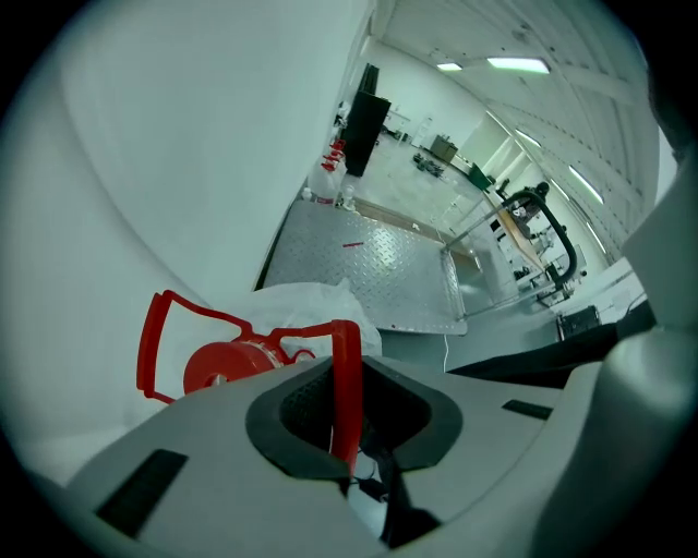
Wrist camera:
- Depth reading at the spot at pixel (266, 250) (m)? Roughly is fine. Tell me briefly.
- Its depth is about 0.7 m.
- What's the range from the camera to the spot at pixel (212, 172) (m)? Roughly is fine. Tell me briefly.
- Somewhere near 0.2 m.
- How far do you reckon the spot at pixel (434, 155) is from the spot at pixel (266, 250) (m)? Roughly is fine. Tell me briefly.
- roughly 7.2 m
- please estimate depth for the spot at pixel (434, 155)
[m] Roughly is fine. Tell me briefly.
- Approximately 4.9 m.
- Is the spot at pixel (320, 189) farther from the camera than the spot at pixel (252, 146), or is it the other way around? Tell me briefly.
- The spot at pixel (320, 189) is further.
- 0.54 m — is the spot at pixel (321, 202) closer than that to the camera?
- No.
